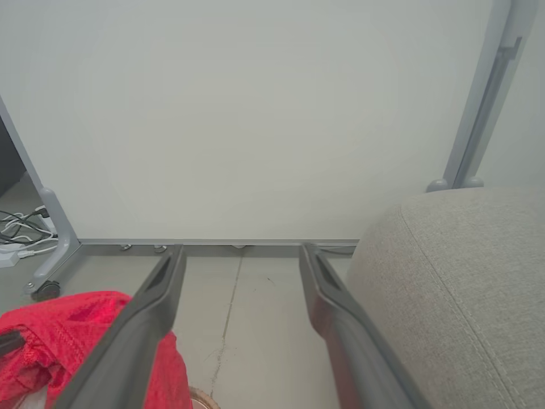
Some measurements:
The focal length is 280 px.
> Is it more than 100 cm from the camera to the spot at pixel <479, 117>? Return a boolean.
False
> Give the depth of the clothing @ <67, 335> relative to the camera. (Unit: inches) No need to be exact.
7 in from the camera.
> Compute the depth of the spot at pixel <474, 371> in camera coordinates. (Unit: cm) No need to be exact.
20 cm, roughly.
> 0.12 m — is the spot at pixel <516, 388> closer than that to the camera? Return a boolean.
False
